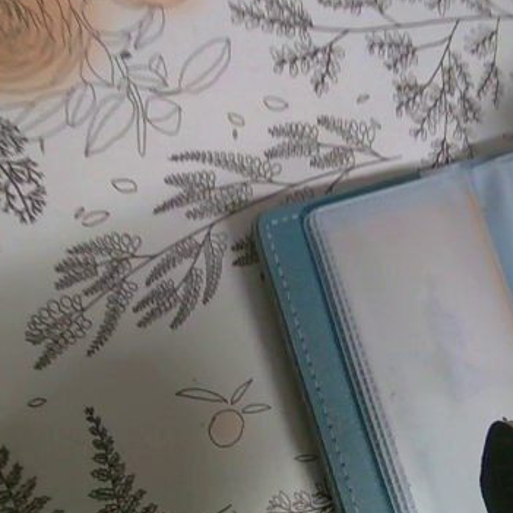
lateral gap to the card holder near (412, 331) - 4 cm to the right
